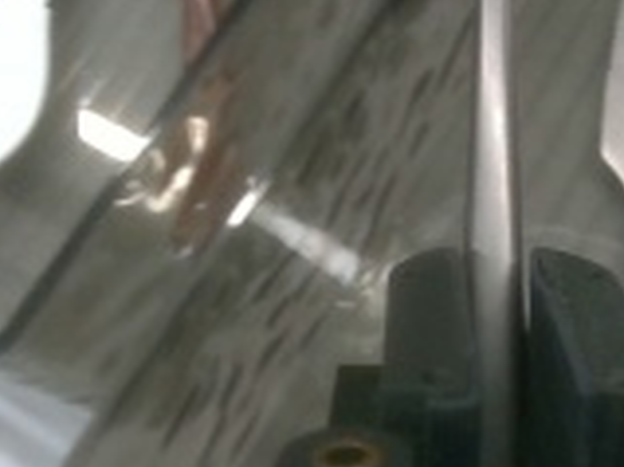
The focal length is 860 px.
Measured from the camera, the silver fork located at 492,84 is 0.092 meters away.
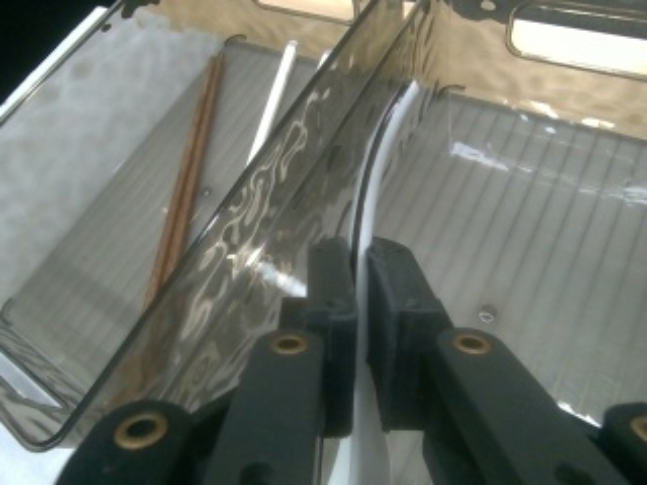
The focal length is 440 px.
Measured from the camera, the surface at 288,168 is 0.194 meters away.
